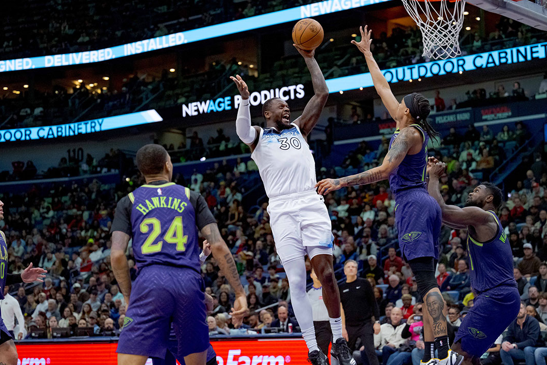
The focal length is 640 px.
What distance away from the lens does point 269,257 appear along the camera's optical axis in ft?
62.7

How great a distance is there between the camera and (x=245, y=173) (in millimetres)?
25588

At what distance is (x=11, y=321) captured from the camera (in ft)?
43.4

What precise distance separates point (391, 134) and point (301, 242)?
57.2ft

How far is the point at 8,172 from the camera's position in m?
33.0

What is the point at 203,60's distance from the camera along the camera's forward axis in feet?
112

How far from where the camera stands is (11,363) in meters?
7.08

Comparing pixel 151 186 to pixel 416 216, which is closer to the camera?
pixel 151 186

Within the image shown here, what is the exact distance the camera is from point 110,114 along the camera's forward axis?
96.4 ft

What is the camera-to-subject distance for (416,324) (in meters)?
11.6

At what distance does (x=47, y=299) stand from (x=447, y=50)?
597 inches

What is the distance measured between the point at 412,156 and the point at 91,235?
67.3 feet

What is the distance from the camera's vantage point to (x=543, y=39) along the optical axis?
1995 centimetres

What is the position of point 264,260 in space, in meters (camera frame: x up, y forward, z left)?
(-2.31, 19.07, 0.28)

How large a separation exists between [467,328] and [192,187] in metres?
19.8

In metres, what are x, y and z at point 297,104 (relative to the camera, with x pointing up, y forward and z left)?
(3.21, 26.36, -1.00)

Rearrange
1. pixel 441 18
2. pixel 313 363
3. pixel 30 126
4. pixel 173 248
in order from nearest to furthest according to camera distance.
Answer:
pixel 173 248
pixel 313 363
pixel 441 18
pixel 30 126

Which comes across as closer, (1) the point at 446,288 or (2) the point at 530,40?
(1) the point at 446,288

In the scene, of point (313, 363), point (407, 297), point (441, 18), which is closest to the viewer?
point (313, 363)

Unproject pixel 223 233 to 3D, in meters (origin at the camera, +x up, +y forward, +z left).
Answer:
(-1.69, 21.36, 1.65)

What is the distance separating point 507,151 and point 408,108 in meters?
14.6

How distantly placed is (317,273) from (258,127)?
68.2 inches

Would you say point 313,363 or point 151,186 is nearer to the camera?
point 151,186
